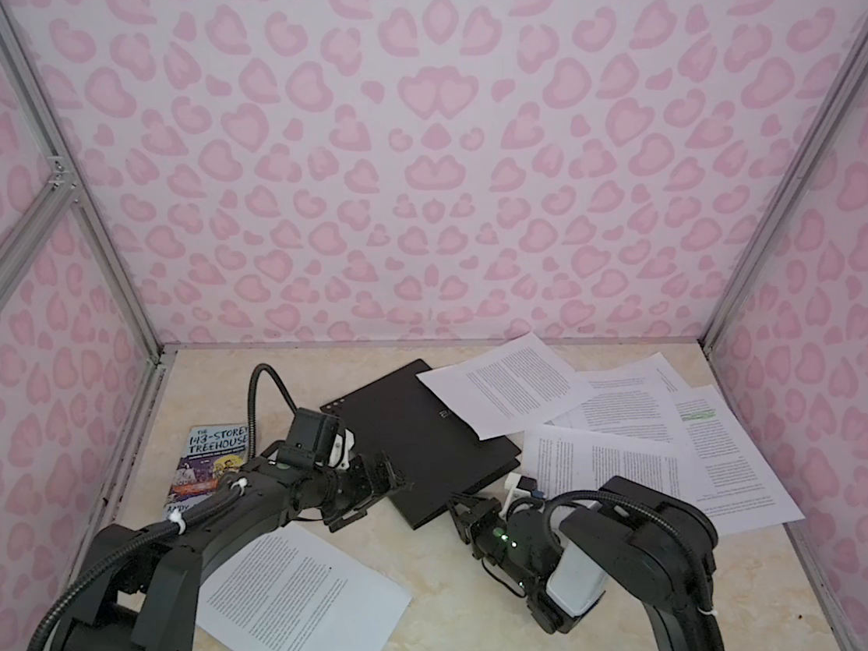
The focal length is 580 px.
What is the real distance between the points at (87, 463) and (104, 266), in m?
0.360
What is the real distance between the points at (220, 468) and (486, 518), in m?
0.467
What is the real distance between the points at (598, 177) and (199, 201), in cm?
68.8
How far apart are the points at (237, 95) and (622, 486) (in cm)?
78.1
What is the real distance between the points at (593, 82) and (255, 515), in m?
0.795
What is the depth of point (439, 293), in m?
1.172
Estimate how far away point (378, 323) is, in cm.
123.0
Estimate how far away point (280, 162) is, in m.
0.967
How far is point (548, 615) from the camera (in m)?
0.776
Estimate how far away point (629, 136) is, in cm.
94.0
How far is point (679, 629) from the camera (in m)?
0.587
